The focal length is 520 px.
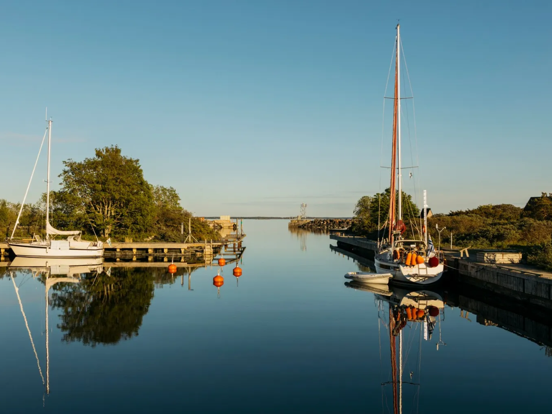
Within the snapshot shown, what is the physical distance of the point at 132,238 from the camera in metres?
69.2

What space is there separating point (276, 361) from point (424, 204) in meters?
25.6

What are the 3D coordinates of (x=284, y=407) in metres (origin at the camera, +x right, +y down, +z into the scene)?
(0.21, 5.15, 13.39)

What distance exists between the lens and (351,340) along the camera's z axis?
2126 centimetres

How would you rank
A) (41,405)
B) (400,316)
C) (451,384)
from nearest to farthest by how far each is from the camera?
(41,405) → (451,384) → (400,316)

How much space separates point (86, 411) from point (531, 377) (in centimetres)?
1329

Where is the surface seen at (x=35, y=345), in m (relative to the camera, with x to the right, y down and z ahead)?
(-9.26, 5.33, 19.45)

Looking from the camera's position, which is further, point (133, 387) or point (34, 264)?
point (34, 264)

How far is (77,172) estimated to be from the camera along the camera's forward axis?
67327 millimetres

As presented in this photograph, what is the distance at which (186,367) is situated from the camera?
55.1ft

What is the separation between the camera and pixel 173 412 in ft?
42.4

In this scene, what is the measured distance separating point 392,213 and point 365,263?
17791mm

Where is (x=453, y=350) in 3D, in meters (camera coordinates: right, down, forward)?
(6.69, 5.42, 20.10)

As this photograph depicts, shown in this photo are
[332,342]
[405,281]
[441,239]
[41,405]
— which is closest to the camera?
[41,405]

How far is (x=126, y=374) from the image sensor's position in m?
15.8

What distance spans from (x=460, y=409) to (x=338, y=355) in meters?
5.64

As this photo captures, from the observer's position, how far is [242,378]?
51.8 feet

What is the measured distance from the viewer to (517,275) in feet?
93.8

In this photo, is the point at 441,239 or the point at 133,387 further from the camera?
the point at 441,239

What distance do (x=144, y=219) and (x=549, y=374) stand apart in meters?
59.5

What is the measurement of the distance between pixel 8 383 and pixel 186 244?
4424 centimetres

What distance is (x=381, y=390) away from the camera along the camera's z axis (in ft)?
50.3

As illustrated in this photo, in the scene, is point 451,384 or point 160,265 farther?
point 160,265
